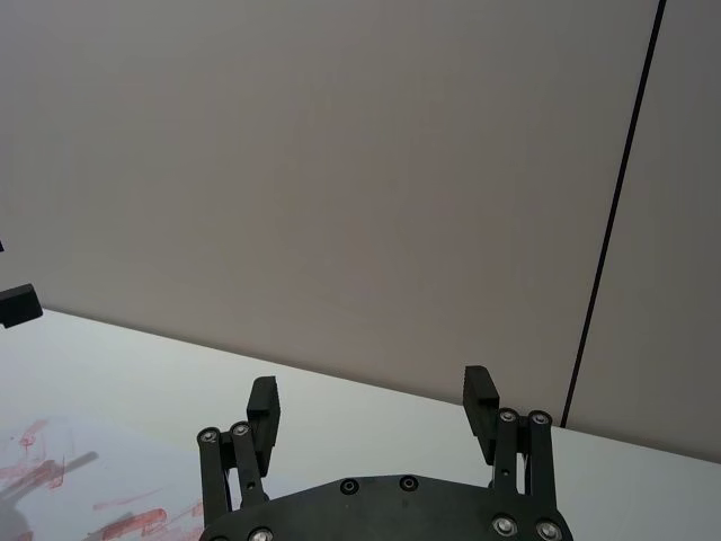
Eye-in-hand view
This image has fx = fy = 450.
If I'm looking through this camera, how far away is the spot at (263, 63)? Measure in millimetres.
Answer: 389 mm
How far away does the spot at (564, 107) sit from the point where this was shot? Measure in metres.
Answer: 0.318 m
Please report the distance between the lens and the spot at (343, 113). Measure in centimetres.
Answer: 38.0 cm
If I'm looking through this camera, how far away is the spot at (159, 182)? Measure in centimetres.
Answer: 48.3 cm
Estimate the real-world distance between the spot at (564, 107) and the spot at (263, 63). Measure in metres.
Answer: 0.252 m
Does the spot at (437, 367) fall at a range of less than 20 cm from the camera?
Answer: No
